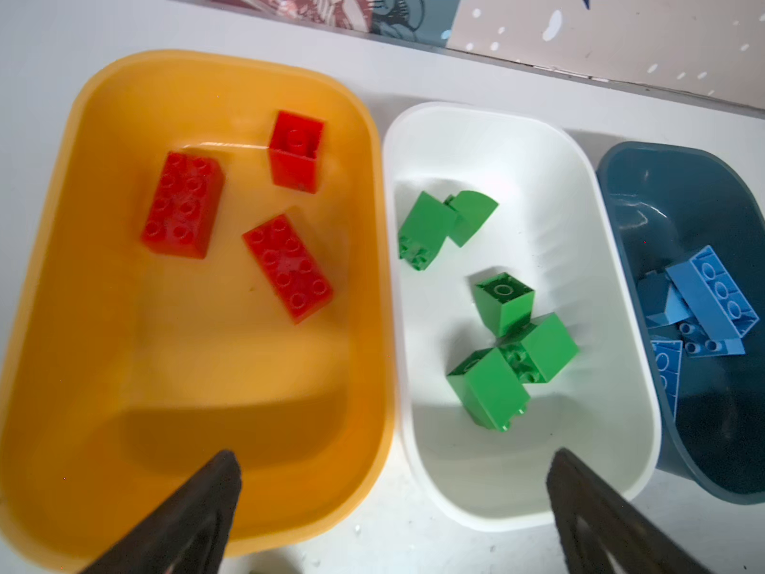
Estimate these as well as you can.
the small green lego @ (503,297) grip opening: 0.042 m.
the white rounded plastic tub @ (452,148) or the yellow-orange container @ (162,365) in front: The yellow-orange container.
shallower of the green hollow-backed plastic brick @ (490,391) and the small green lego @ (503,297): The green hollow-backed plastic brick.
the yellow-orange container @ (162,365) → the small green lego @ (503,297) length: 0.232 m.
